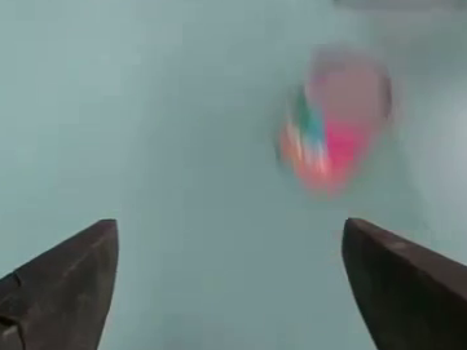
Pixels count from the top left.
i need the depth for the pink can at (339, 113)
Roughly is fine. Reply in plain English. It's 11 in away.
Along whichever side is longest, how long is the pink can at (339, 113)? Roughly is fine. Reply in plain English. My estimate is 4 in.
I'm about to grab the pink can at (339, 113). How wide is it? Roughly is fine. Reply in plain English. Around 2 in across.
